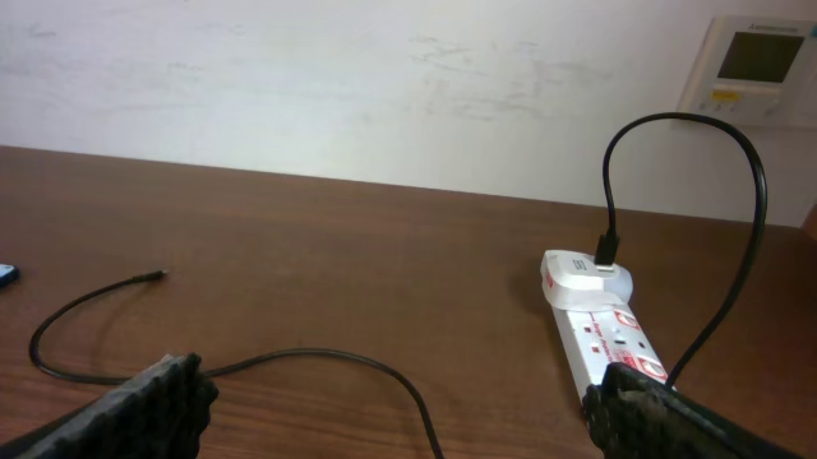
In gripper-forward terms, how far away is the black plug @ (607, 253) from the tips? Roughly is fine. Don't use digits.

Ten inches

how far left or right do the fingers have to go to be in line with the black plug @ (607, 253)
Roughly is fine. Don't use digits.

Right by seven inches

